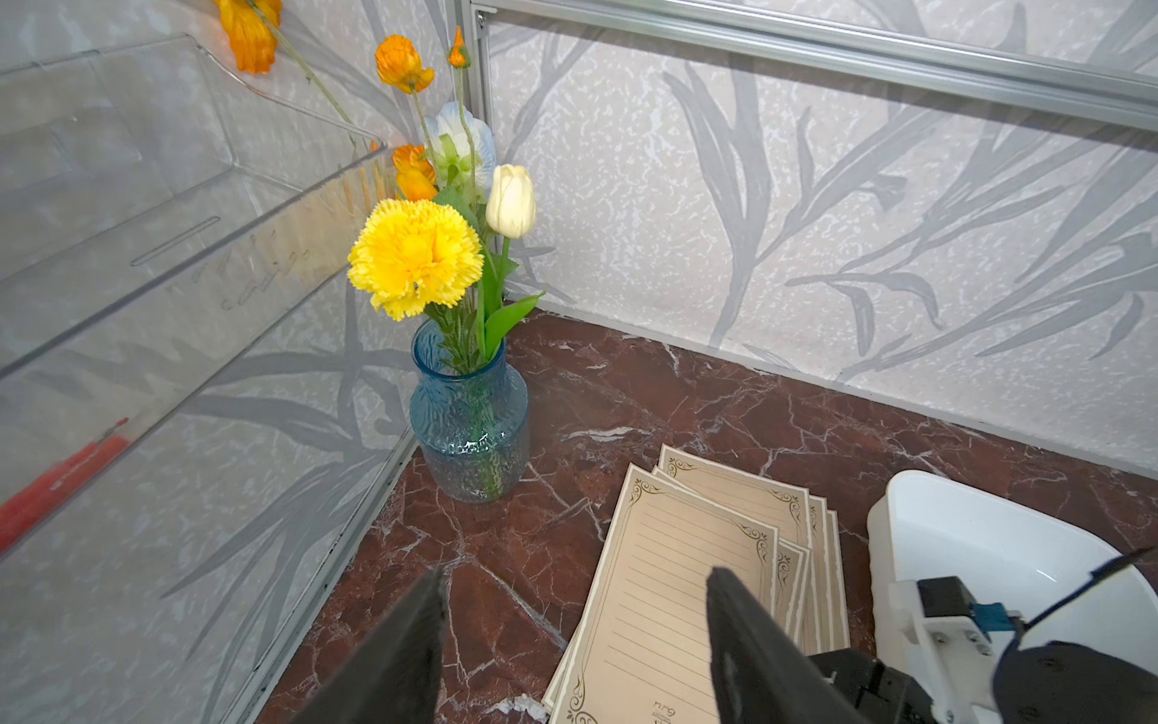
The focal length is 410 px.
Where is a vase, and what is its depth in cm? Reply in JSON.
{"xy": [468, 411], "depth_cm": 37.1}
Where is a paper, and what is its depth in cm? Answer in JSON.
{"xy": [637, 674], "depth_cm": 38.0}
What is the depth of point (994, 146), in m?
0.41
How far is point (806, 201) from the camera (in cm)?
49.5
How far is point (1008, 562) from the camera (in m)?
0.47
